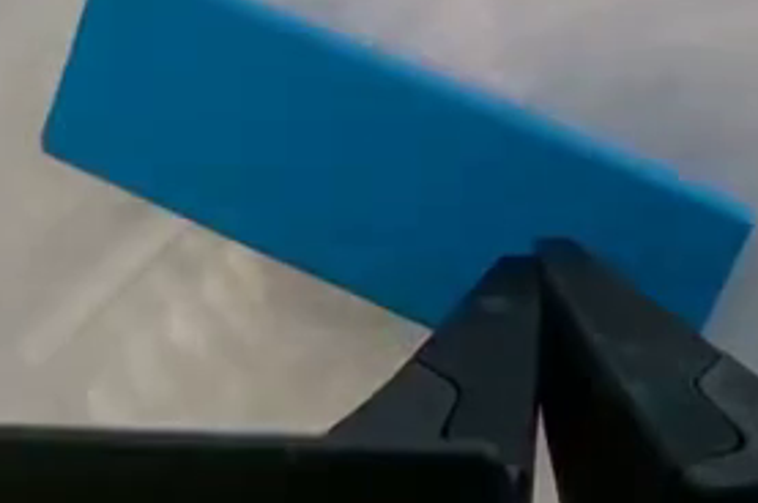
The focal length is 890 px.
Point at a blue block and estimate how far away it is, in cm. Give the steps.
Position in the image: (316, 148)
Opposite edges: (71, 51), (706, 312)
Size in pixels = sqrt((706 - 71)^2 + (312 - 51)^2) = 687 px
Actual size ≈ 8.9 cm
Depth = focal length * actual size / size in pixels = 890 * 8.9 / 687 = 11.5 cm
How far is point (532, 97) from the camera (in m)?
0.122
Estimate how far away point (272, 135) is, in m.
0.116
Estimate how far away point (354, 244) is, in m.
0.116
